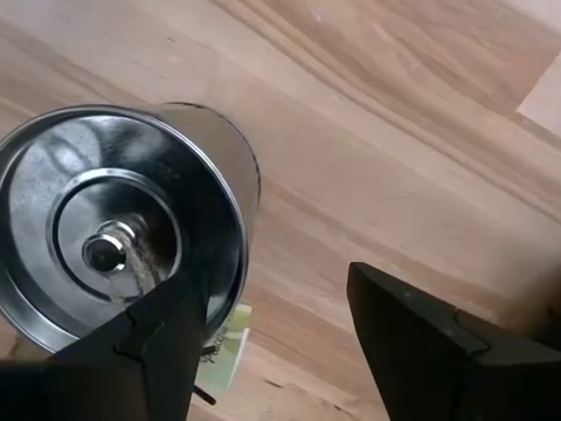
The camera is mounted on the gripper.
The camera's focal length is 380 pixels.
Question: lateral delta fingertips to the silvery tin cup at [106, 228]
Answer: 4.8 cm left

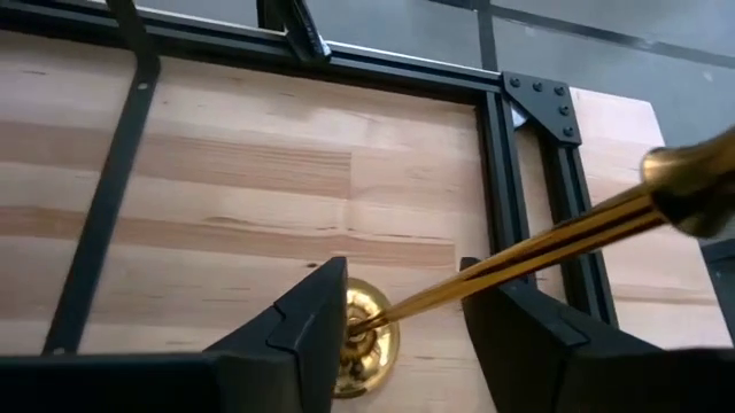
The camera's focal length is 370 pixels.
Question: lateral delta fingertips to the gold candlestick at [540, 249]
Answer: 2.1 cm right

